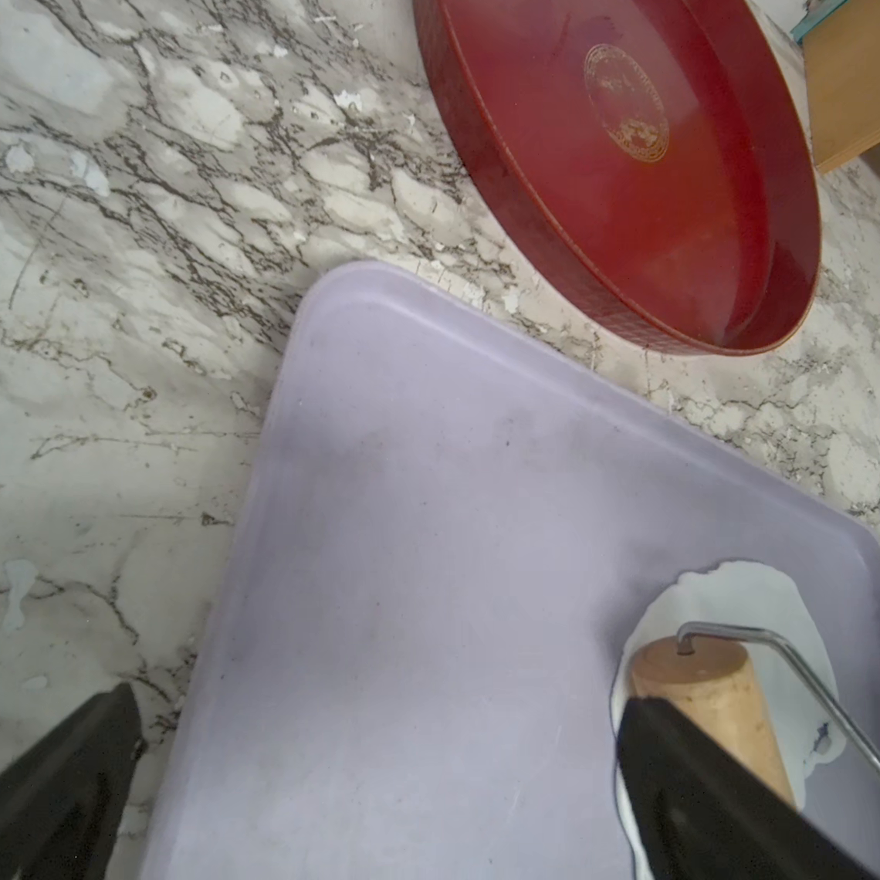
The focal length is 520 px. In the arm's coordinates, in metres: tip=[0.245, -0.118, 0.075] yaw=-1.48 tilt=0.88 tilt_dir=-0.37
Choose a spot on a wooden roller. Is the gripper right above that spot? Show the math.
Wooden roller: at (710, 700)
Spot straight below the gripper: (273, 675)
Gap right in the picture ~ 0.139 m
Gap up in the picture ~ -0.012 m
Picture right, in the arm's axes = (cos(yaw), sin(yaw)) = (cos(-1.48), sin(-1.48)) = (0.091, -0.996)
Picture up, in the arm's axes = (-sin(yaw), cos(yaw)) = (0.996, 0.091)
Move = gap right * picture right + gap up * picture up = 0.139 * (0.091, -0.996) + (-0.012) * (0.996, 0.091) = (0.001, -0.140) m
Goal = tip + move = (0.245, -0.118) + (0.001, -0.140) = (0.246, -0.258) m
Distance to move = sqrt(0.001**2 + (-0.140)**2) = 0.140 m
Lined up (within 0.02 m)? 0.140 >= 0.02, so no
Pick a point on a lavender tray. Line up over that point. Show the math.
Lavender tray: at (431, 475)
Spot straight below the gripper: (273, 675)
Gap right in the picture ~ 0.054 m
Gap up in the picture ~ 0.058 m
Picture right, in the arm's axes = (cos(yaw), sin(yaw)) = (cos(-1.48), sin(-1.48)) = (0.091, -0.996)
Picture up, in the arm's axes = (-sin(yaw), cos(yaw)) = (0.996, 0.091)
Move = gap right * picture right + gap up * picture up = 0.054 * (0.091, -0.996) + 0.058 * (0.996, 0.091) = (0.063, -0.049) m
Goal = tip + move = (0.245, -0.118) + (0.063, -0.049) = (0.308, -0.167) m
Distance to move = sqrt(0.063**2 + (-0.049)**2) = 0.080 m
Already lined up (within 0.02 m)? 0.080 >= 0.02, so no
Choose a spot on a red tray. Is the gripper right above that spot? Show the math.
Red tray: at (631, 196)
Spot straight below the gripper: (273, 675)
Gap right in the picture ~ 0.185 m
Gap up in the picture ~ 0.214 m
Picture right, in the arm's axes = (cos(yaw), sin(yaw)) = (cos(-1.48), sin(-1.48)) = (0.091, -0.996)
Picture up, in the arm's axes = (-sin(yaw), cos(yaw)) = (0.996, 0.091)
Move = gap right * picture right + gap up * picture up = 0.185 * (0.091, -0.996) + 0.214 * (0.996, 0.091) = (0.230, -0.165) m
Goal = tip + move = (0.245, -0.118) + (0.230, -0.165) = (0.475, -0.283) m
Distance to move = sqrt(0.230**2 + (-0.165)**2) = 0.283 m
Lined up (within 0.02 m)? 0.283 >= 0.02, so no
